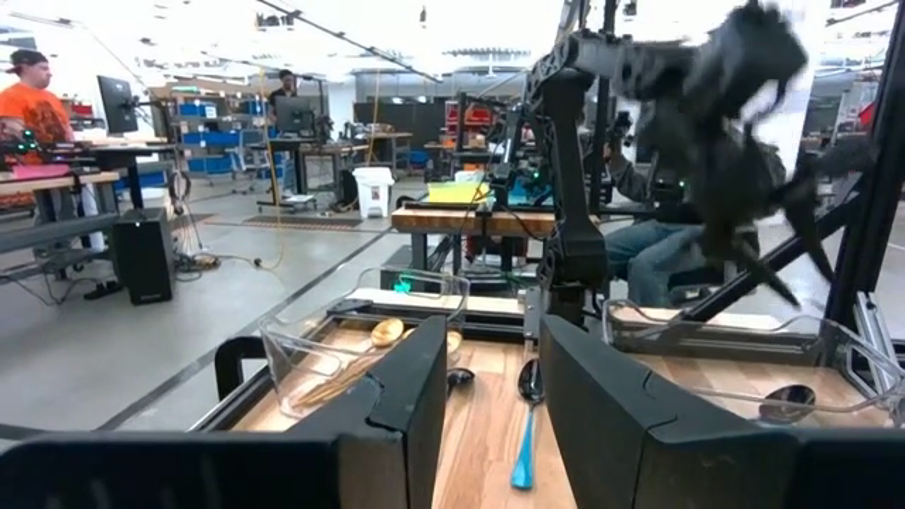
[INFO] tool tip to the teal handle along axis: 236 millimeters
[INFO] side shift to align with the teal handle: right 53 millimeters
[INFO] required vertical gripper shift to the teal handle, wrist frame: down 281 millimeters
